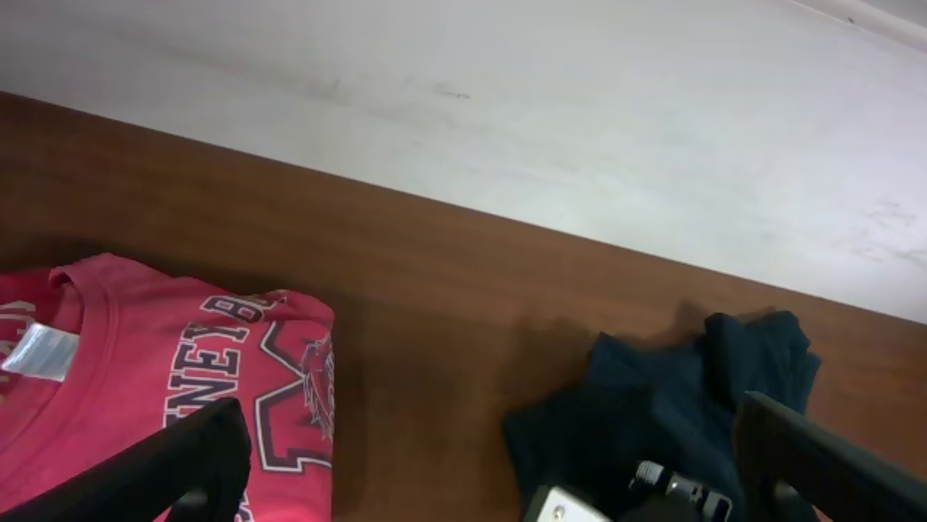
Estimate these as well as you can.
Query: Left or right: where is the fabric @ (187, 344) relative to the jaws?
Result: left
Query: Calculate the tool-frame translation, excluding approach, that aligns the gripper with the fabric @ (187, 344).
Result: 22.9 cm to the left / 15.6 cm down
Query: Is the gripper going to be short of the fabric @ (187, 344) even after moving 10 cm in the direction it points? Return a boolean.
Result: true
